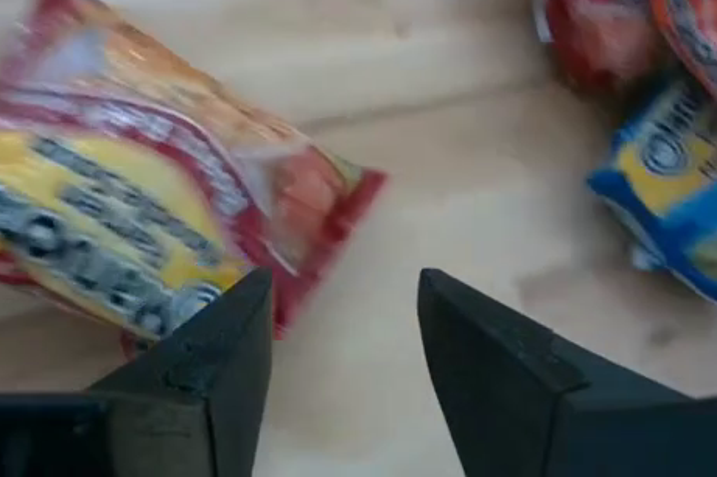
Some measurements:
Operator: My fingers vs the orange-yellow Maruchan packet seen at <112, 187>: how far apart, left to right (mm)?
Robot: My estimate is 68 mm to the left.
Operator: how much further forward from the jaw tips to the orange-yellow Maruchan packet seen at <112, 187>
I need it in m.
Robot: 0.050 m.
